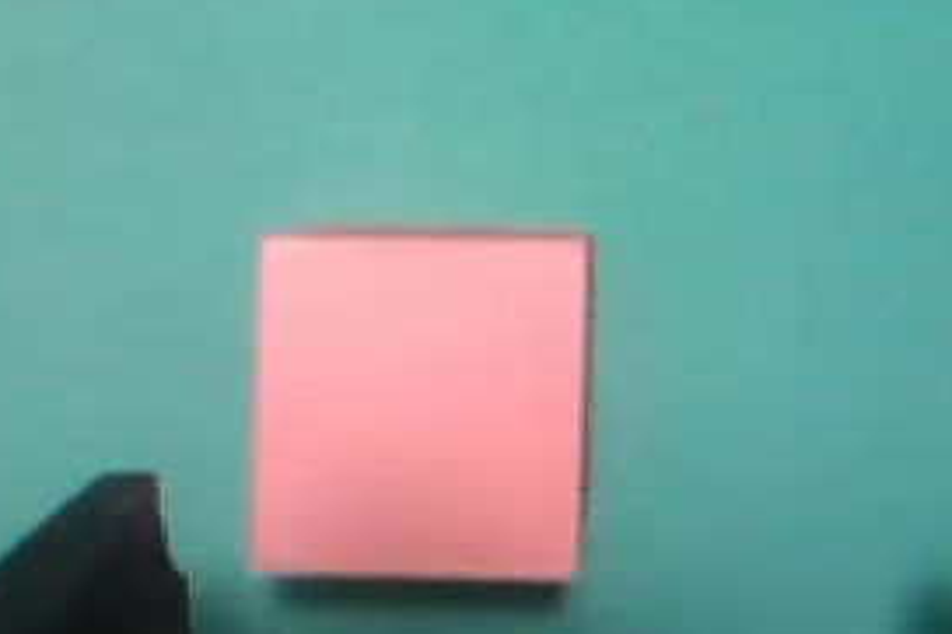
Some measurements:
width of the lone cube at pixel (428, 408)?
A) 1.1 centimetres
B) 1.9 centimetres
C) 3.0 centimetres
C) 3.0 centimetres
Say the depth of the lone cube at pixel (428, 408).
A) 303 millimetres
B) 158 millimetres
B) 158 millimetres
